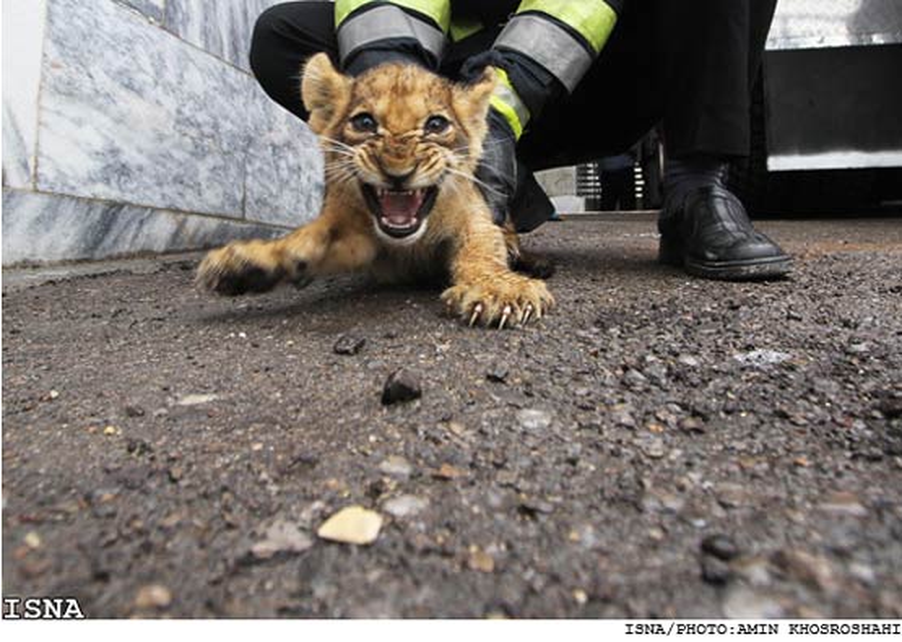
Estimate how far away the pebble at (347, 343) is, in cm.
36.9
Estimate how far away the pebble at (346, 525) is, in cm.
19.1
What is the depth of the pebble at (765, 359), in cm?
34.3
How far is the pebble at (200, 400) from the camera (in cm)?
29.6
